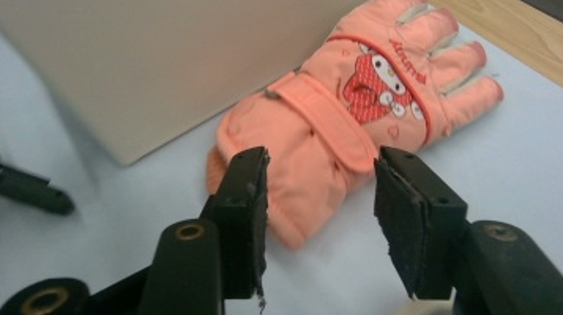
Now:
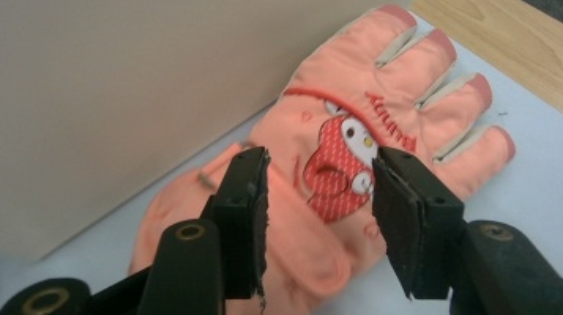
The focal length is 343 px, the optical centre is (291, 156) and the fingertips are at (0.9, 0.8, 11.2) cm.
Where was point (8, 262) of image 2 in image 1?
[104, 165]
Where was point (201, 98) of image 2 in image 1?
[262, 43]
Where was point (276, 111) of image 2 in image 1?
[322, 50]
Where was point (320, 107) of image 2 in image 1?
[356, 47]
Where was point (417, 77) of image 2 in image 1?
[427, 34]
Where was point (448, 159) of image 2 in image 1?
[451, 95]
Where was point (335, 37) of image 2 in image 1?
[366, 3]
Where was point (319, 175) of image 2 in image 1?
[355, 93]
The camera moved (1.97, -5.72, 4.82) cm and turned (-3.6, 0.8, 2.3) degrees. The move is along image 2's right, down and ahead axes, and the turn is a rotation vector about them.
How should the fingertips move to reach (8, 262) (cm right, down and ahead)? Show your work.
Same point in image 1: (104, 165)
Lens distortion: small
Corrected for the turn = (104, 165) rotated by (3.6, -0.8, -2.3) degrees = (98, 151)
Shift in y = 151 - 262 = -111 px
Pixels from centre = 151 - 156 = -5 px
Depth = (focal length * move down - pixels from centre * move ahead) / shift = (343 * (-5.72) - (-5) * 4.82) / (-111) = (-1961.96 - (-24.1)) / (-111) = -1937.86 / (-111) = 17.5 cm
Right of the camera: about -14.6 cm
Down from the camera: about 5.4 cm
Offset = (right, down, depth) - fingertips = (-14.6, 5.4, 17.5) - (0.9, 0.8, 11.2) = (-15.5, 4.6, 6.3) cm
Between the fingers? no
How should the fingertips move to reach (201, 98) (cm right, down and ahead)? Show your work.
Same point in image 1: (262, 43)
Lens distortion: small
Corrected for the turn = (262, 43) rotated by (3.6, -0.8, -2.3) degrees = (251, 20)
Shift in y = 20 - 98 = -78 px
Pixels from centre = 20 - 156 = -136 px
Depth = (focal length * move down - pixels from centre * move ahead) / shift = (343 * (-5.72) - (-136) * 4.82) / (-78) = (-1961.96 - (-655.52)) / (-78) = -1306.44 / (-78) = 16.7 cm
Right of the camera = (x - centre x) * depth / focal length = (201 - 291) * 16.7 / 343 = -4.4 cm
Down from the camera = (y - centre y) * depth / focal length = (98 - 156) * 16.7 / 343 = -2.8 cm
Offset = (right, down, depth) - fingertips = (-4.4, -2.8, 16.7) - (0.9, 0.8, 11.2) = (-5.3, -3.6, 5.5) cm
Between the fingers? no
